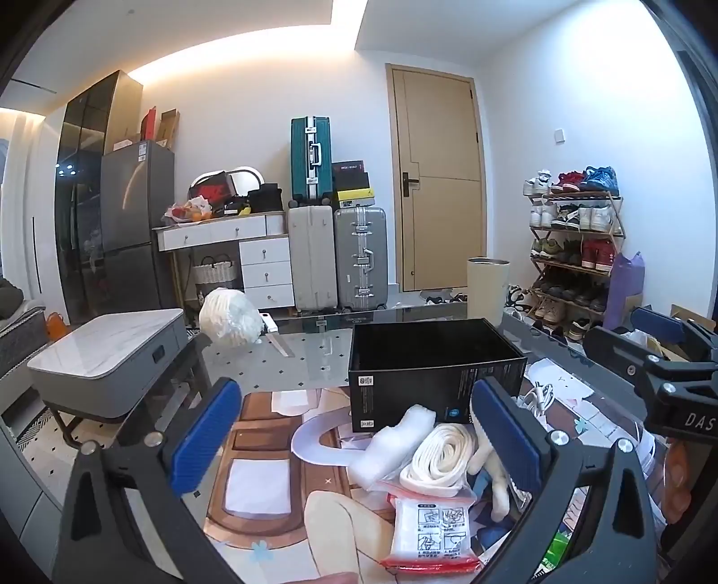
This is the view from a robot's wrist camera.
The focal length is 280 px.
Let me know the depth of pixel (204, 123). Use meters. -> 1.767 m or so.
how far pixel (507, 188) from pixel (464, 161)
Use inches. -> Straight line: 18.7 in.
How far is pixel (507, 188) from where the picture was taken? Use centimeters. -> About 205.1 cm.
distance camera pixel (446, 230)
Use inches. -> Maybe 92.9 in.
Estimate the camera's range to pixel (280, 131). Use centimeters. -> Pixel (280, 131) sits about 191.5 cm away.
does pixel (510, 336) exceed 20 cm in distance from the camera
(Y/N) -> Y
